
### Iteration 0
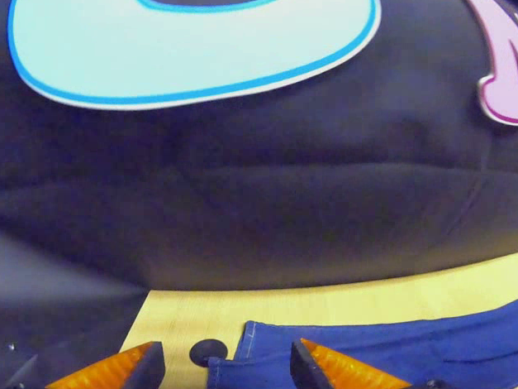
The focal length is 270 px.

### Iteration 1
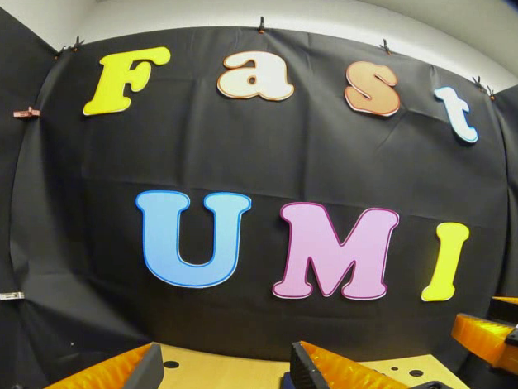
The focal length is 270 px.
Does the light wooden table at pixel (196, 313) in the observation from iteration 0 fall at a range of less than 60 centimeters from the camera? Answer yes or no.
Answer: Yes
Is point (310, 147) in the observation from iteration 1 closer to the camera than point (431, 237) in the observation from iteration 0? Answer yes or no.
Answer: No
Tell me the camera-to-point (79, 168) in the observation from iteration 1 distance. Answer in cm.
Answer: Approx. 78 centimeters
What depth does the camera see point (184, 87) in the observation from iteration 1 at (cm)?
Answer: Approx. 83 centimeters
